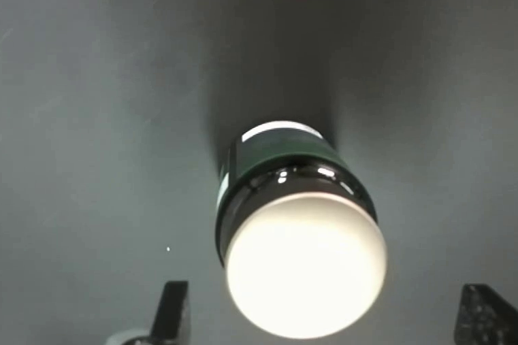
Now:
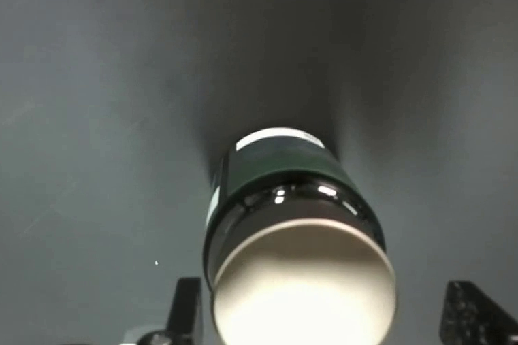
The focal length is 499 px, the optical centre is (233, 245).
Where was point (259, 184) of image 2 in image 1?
[264, 167]
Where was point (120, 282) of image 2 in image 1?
[133, 270]
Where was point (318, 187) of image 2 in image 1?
[317, 169]
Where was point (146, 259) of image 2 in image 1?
[158, 247]
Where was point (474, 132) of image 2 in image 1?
[464, 125]
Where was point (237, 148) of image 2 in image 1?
[243, 139]
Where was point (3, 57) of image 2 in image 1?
[27, 59]
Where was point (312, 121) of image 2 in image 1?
[311, 115]
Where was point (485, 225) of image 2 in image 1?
[477, 214]
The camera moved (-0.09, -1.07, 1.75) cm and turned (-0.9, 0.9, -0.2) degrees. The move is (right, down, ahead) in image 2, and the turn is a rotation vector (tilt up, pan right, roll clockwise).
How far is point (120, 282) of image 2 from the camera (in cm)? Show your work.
Same point in image 1: (133, 270)
Lens distortion: small
With the camera's turn undone = (133, 270) rotated by (0.9, -0.9, 0.2) degrees = (125, 262)
Shift in y = 262 - 282 = -20 px
Pixels from centre = 262 - 245 = 17 px
Depth = (focal length × move down - pixels from centre × move ahead) / shift = (499 × (-1.07) - 17 × 1.75) / (-20) = (-533.93 - 29.75) / (-20) = -563.68 / (-20) = 28.2 cm
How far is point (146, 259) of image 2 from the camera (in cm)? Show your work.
Same point in image 1: (158, 247)
Lens distortion: small
With the camera's turn undone = (158, 247) rotated by (0.9, -0.9, 0.2) degrees = (150, 239)
Shift in y = 239 - 259 = -20 px
Pixels from centre = 239 - 245 = -6 px
Depth = (focal length × move down - pixels from centre × move ahead) / shift = (499 × (-1.07) - (-6) × 1.75) / (-20) = (-533.93 - (-10.5)) / (-20) = -523.43 / (-20) = 26.2 cm
